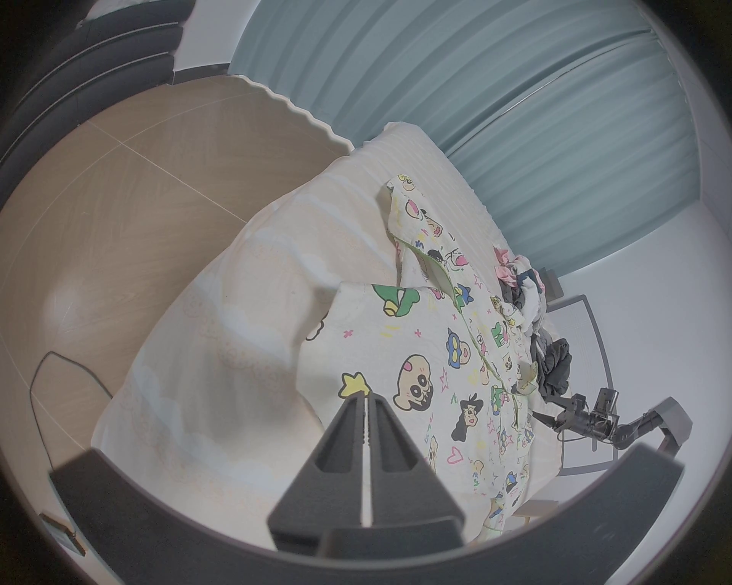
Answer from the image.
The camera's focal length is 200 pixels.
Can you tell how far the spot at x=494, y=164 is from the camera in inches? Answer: ~40.5 inches
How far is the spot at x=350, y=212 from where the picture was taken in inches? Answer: ~9.0 inches
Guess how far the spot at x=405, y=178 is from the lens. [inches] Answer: ~13.8 inches
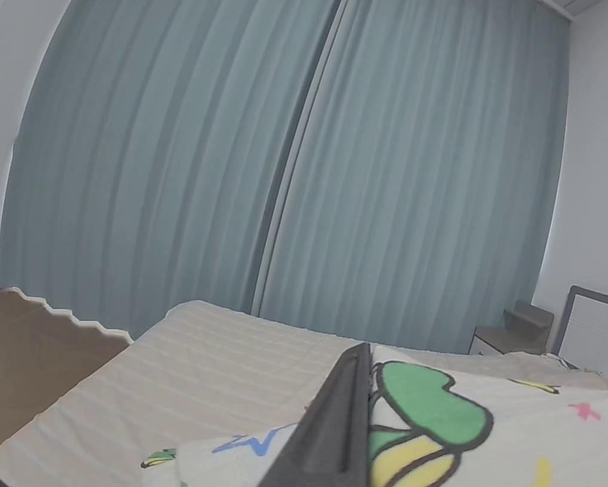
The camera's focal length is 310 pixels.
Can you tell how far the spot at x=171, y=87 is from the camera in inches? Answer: ~57.7 inches
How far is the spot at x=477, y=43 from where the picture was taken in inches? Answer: ~57.2 inches
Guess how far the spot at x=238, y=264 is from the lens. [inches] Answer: ~63.0 inches
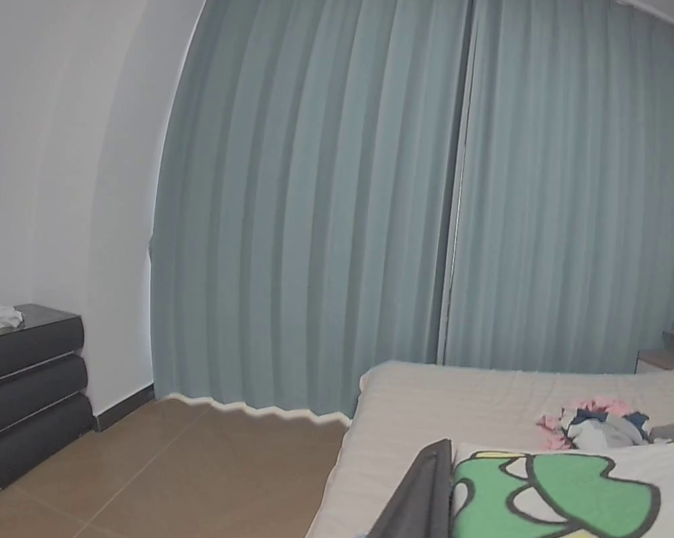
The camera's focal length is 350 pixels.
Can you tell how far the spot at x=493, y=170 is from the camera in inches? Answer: ~64.9 inches
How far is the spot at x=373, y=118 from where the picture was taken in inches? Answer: ~68.9 inches
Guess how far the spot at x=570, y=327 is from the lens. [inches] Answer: ~63.4 inches
